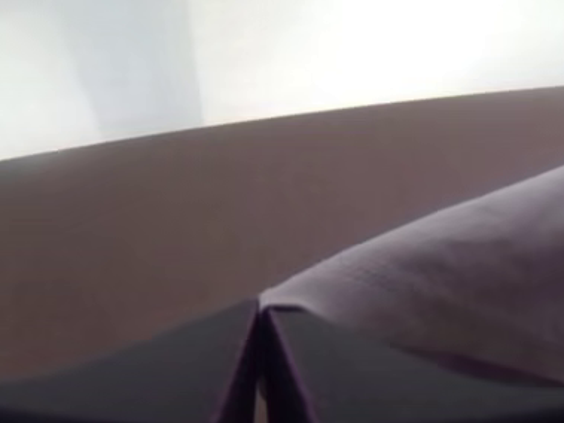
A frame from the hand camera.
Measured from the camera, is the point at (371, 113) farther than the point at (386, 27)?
nope
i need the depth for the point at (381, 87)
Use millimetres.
The point at (381, 87) appears at a camera distance of 509 mm.
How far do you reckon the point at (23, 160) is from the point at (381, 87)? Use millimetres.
distance from the point at (23, 160) to the point at (381, 87) is roughly 351 mm
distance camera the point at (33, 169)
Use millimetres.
The depth of the point at (33, 169) is 311 mm.
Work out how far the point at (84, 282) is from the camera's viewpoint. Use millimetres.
Looking through the camera, the point at (84, 282) is about 279 mm away.
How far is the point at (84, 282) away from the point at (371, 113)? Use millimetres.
The point at (84, 282) and the point at (371, 113) are 213 mm apart.
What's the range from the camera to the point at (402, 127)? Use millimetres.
The camera sees the point at (402, 127) at a depth of 335 mm.
